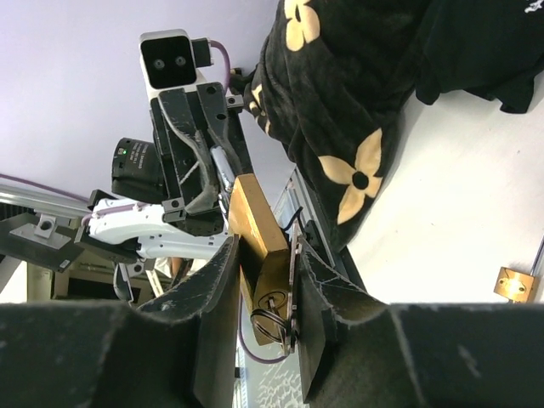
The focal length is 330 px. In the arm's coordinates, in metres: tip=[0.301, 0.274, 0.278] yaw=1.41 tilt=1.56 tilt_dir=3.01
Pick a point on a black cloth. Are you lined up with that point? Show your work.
Black cloth: at (482, 44)
Going straight down, the gripper lands: right of the picture
Gap right in the picture ≈ 0.060 m (as if seen from straight overhead; perspective puts the point's pixel left of the landing spot)
Gap up in the picture ≈ 0.232 m
Picture right, in the arm's axes = (cos(yaw), sin(yaw)) = (cos(1.41), sin(1.41)) = (0.160, 0.987)
Picture up, in the arm's axes = (-sin(yaw), cos(yaw)) = (-0.987, 0.160)
Move = gap right * picture right + gap up * picture up = 0.060 * (0.160, 0.987) + 0.232 * (-0.987, 0.160) = (-0.219, 0.096) m
New position = tip + move = (0.301, 0.274) + (-0.219, 0.096) = (0.082, 0.370) m
Distance to move = sqrt((-0.219)^2 + 0.096^2) = 0.239 m
Lined up (within 0.02 m)? 0.239 >= 0.02, so no
